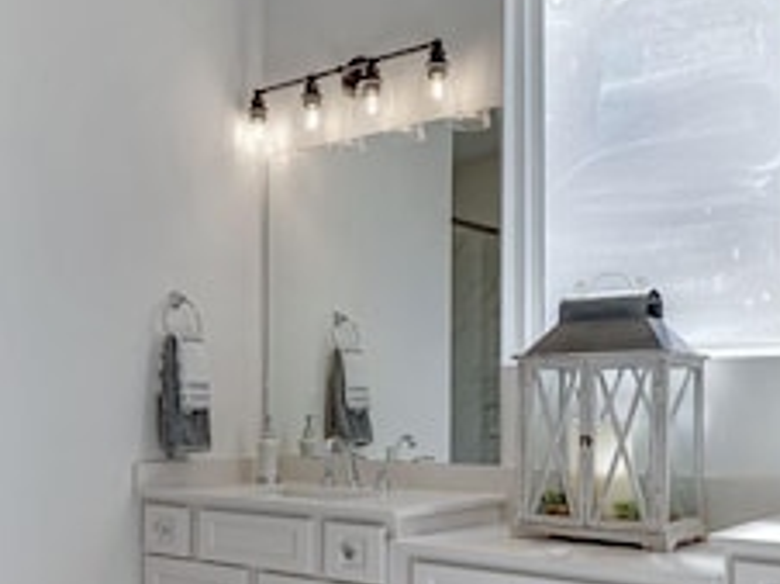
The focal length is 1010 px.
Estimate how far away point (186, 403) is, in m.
3.10
